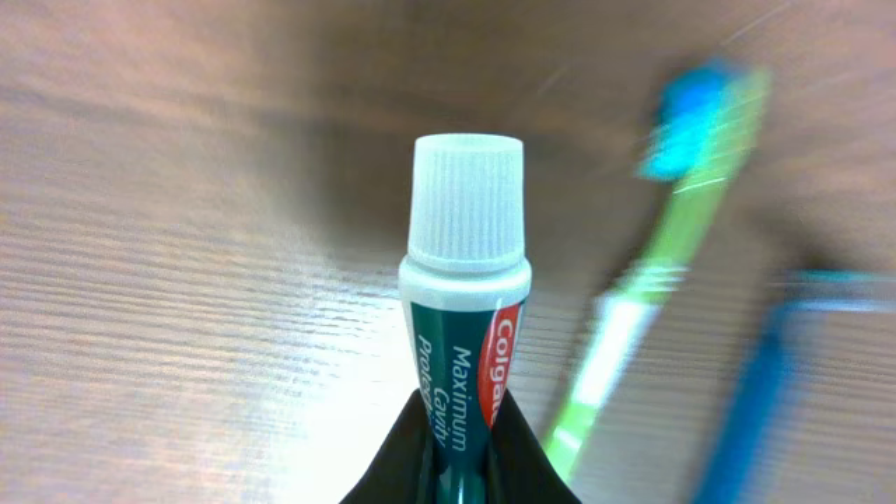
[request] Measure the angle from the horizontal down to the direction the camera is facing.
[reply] 77 deg
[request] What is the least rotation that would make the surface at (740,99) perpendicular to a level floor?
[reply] 87 deg
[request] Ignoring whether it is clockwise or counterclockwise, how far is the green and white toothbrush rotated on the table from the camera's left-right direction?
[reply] 75 deg
